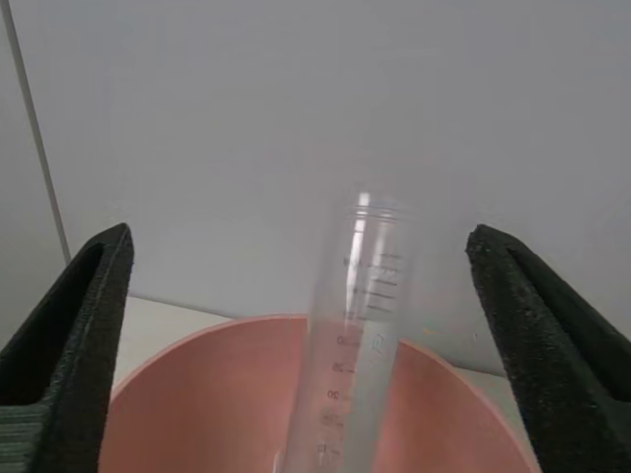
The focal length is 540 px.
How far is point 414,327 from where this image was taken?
31.1 cm

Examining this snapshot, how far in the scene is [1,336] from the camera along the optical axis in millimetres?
406

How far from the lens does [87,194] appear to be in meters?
0.303

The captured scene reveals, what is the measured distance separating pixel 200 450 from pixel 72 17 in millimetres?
206

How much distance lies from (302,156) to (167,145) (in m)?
0.071

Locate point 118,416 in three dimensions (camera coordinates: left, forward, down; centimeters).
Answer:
(7.1, 18.5, 6.5)

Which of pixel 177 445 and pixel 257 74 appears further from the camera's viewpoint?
pixel 257 74

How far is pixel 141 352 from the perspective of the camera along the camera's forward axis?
1.017 feet

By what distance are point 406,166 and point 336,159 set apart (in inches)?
1.29

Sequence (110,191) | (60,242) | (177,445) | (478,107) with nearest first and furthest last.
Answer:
(177,445) → (478,107) → (110,191) → (60,242)

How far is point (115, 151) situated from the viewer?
283 millimetres

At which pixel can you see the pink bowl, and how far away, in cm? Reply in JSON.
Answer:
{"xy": [181, 427], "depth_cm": 21.5}

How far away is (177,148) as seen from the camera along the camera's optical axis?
275 mm

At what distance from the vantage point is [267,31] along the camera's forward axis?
0.233 m

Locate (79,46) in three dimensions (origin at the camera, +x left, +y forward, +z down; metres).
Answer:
(0.114, 0.251, -0.092)

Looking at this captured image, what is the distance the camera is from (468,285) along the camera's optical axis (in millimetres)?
287

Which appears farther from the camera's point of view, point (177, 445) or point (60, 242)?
point (60, 242)
